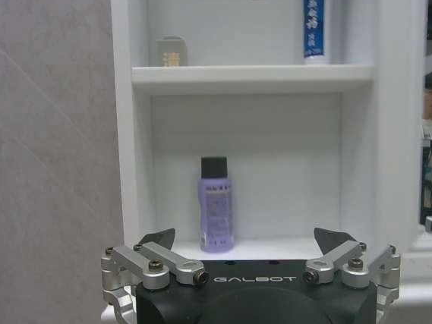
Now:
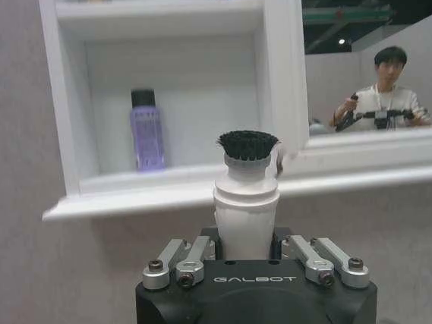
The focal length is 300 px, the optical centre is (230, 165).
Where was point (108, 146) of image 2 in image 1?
[168, 213]
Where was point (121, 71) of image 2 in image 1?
[189, 129]
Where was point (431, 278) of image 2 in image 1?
out of view
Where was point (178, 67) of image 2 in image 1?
[255, 128]
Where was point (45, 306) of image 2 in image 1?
out of view
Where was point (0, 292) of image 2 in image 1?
out of view
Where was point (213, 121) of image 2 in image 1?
[289, 192]
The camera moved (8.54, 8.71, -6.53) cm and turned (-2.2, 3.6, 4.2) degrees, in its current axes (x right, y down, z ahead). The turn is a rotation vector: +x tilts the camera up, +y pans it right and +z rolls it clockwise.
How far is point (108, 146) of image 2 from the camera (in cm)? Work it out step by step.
In image 1: (168, 213)
Lens distortion: small
Without the rotation = (168, 213) rotated by (2.2, -3.6, -4.2) degrees = (152, 207)
Parallax in y = 207 - 146 = 61 px
Pixels from centre = 207 - 165 = 42 px
Depth = (focal length * move down - pixels from centre * move ahead) / parallax = (300 * 8.71 - 42 * (-6.53)) / 61 = (2613 - (-274.26)) / 61 = 2887.26 / 61 = 47.3 cm
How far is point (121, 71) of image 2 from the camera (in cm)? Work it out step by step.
In image 1: (189, 129)
Lens distortion: small
Without the rotation = (189, 129) rotated by (2.2, -3.6, -4.2) degrees = (166, 121)
Parallax in y = 121 - 71 = 50 px
Pixels from centre = 121 - 165 = -44 px
Depth = (focal length * move down - pixels from centre * move ahead) / parallax = (300 * 8.71 - (-44) * (-6.53)) / 50 = (2613 - 287.32) / 50 = 2325.68 / 50 = 46.5 cm
